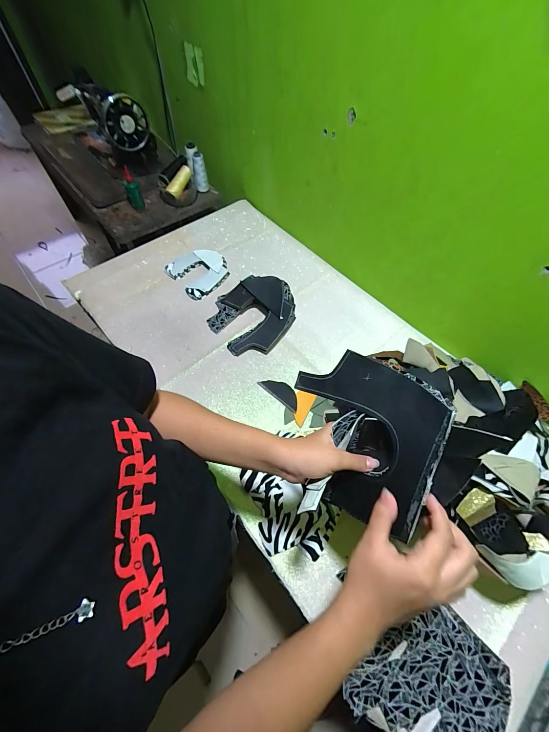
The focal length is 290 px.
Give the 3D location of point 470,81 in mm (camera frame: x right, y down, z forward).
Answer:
(291, -423, 429)

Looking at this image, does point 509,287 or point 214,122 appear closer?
point 509,287

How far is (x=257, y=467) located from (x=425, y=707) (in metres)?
0.419

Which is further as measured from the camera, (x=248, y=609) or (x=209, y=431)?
(x=248, y=609)

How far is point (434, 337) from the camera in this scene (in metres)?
0.713

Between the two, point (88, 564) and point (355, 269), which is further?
point (355, 269)

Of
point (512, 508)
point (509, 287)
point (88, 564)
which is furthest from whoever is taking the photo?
point (509, 287)

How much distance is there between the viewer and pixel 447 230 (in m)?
0.587

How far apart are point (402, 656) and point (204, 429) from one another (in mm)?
449

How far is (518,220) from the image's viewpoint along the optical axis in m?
0.477

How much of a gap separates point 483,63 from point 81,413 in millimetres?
658

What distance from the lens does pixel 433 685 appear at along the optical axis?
0.408m

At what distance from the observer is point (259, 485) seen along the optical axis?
53.5 cm

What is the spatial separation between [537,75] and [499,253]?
9.42 inches

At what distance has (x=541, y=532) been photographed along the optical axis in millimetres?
395

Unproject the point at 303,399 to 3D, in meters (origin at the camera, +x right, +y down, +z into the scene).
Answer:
(0.063, 0.074, 0.626)

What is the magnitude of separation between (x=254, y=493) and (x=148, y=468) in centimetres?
35.4

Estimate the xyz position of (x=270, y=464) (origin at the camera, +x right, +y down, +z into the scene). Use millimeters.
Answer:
(-4, 115, 335)

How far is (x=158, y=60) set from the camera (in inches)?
35.16

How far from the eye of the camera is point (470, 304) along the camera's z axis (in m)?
0.611

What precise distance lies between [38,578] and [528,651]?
64.9 cm

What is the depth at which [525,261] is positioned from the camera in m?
0.493

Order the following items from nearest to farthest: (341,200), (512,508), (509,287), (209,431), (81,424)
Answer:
(81,424) < (209,431) < (512,508) < (509,287) < (341,200)
